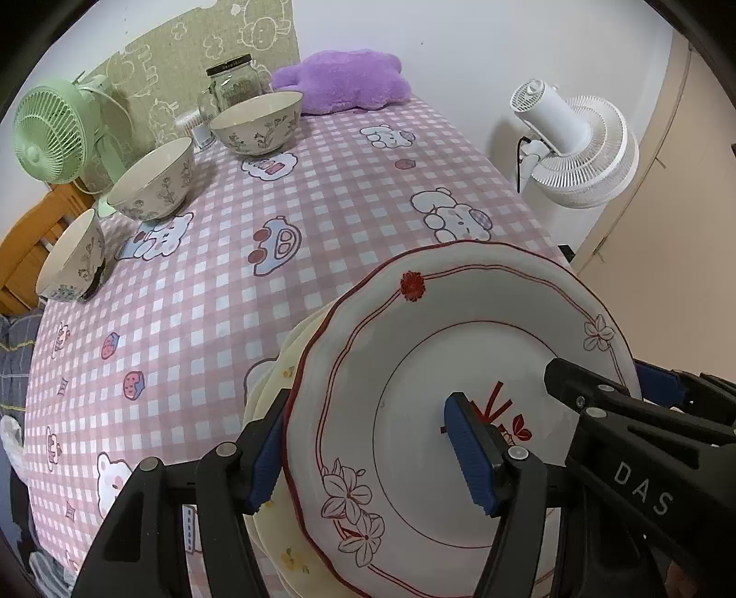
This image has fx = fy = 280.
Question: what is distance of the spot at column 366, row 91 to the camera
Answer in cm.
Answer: 33.5 centimeters

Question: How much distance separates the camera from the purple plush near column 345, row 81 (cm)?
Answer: 31.8 centimeters

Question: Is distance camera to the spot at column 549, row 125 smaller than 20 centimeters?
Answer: nope

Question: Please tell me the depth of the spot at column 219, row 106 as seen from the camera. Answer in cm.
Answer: 29.2 centimeters

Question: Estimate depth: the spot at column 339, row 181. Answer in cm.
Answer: 26.4 centimeters

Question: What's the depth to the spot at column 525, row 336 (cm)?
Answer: 13.3 centimeters

